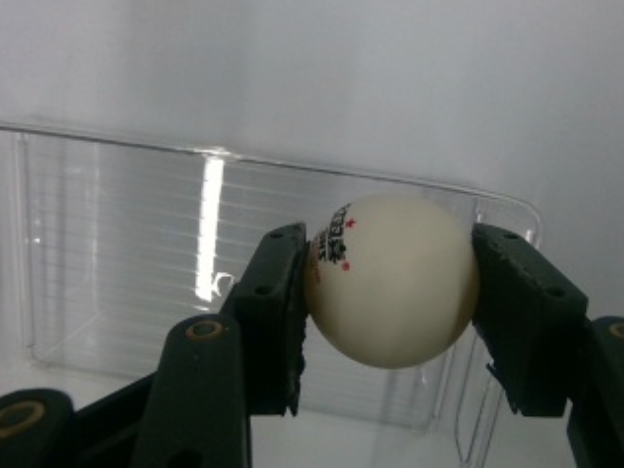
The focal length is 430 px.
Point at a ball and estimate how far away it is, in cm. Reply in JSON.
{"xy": [390, 265], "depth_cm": 7.9}
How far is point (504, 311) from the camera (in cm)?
7.4
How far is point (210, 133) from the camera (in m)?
0.232
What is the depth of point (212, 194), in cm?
24.0
